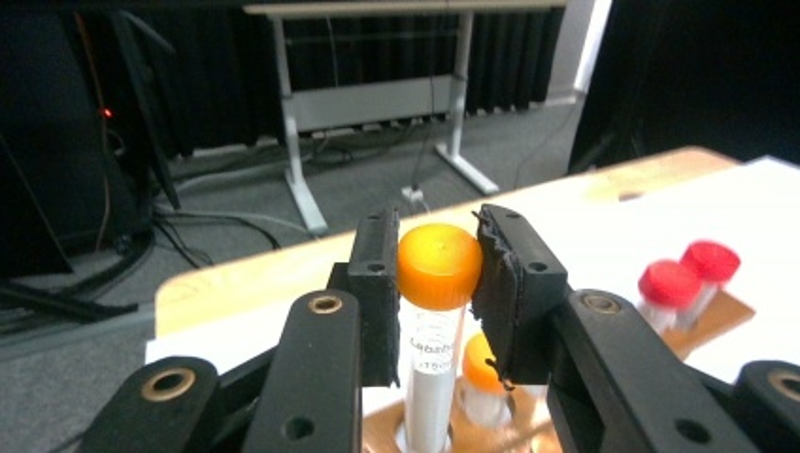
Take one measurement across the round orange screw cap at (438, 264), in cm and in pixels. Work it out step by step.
Real size ≈ 2.0 cm
Edges: (436, 310), (441, 225)
Apparent size = sqrt((441 - 436)^2 + (310 - 225)^2) = 85 px
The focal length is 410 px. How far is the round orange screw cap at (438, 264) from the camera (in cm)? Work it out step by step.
Depth = focal length * real size / apparent size = 410 * 2.0 / 85 = 9.6 cm
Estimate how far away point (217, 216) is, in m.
1.573
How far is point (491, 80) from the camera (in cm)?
239.2
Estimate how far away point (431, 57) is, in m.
2.067
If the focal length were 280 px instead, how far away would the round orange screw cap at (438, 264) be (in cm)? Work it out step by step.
Depth = focal length * real size / apparent size = 280 * 2.0 / 85 = 6.6 cm
